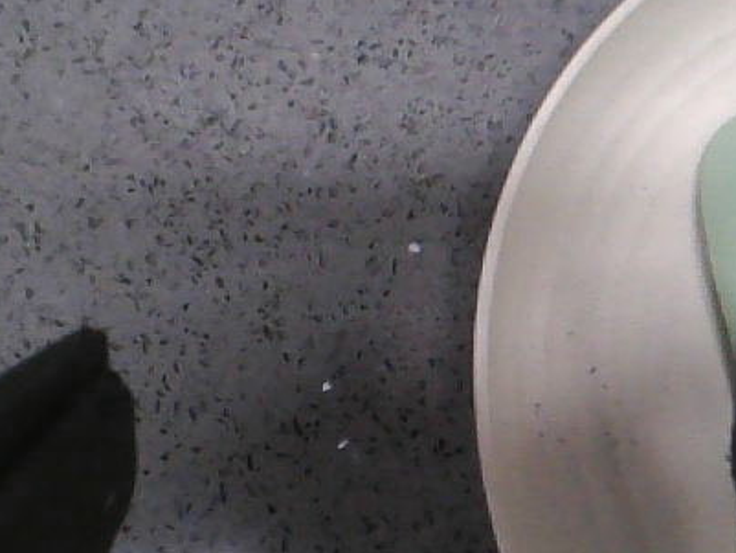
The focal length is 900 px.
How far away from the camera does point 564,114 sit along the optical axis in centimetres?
18.7

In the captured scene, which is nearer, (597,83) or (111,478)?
(111,478)

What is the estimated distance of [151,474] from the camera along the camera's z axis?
20.9 centimetres

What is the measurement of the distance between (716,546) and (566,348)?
52 millimetres

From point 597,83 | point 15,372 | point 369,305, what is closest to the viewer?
point 15,372

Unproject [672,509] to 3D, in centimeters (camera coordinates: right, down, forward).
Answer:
(6.6, 5.1, 19.6)

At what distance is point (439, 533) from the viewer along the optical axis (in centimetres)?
20.1

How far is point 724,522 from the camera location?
195 mm

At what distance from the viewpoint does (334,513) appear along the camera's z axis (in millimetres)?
204

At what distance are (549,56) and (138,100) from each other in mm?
103

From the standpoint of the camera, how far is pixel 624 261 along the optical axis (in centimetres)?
20.3

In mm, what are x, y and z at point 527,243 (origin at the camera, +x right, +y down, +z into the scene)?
(34, -7, 190)

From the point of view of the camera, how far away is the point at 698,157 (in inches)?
8.09

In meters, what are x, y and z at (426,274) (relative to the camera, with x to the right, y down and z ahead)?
(0.014, 0.000, 0.212)

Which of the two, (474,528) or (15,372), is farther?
(474,528)

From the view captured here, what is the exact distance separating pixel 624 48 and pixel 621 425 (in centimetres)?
8.4

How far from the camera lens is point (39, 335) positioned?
21.8 centimetres

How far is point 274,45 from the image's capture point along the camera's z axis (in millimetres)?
227

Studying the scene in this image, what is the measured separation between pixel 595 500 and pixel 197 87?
0.447 feet

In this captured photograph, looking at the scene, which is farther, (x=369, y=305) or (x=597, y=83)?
(x=369, y=305)

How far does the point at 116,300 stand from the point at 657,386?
0.126 metres

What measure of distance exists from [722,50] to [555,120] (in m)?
0.052

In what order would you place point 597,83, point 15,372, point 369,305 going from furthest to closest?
1. point 369,305
2. point 597,83
3. point 15,372
